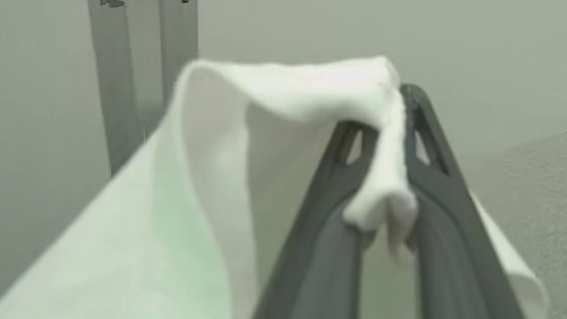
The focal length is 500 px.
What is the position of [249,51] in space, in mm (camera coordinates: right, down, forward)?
(-39, -126, 581)

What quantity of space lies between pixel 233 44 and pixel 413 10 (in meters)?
0.259

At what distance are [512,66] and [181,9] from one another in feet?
1.876

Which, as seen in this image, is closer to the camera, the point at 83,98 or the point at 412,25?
the point at 83,98

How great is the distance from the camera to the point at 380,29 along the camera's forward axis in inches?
25.32

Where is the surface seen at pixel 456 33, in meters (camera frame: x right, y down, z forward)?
(0.259, -0.189, 0.703)

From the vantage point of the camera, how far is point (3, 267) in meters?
0.601

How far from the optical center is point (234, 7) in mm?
546

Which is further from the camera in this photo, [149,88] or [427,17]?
[427,17]

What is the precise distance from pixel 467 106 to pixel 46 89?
60.5 centimetres

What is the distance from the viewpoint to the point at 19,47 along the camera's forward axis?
19.28 inches

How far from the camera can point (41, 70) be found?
1.670 feet

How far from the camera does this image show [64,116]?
544 millimetres

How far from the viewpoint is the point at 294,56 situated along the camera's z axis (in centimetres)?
60.6

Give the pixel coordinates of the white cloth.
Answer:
[292,110]

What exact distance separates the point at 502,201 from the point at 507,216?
2.4cm

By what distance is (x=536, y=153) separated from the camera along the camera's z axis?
19.55 inches
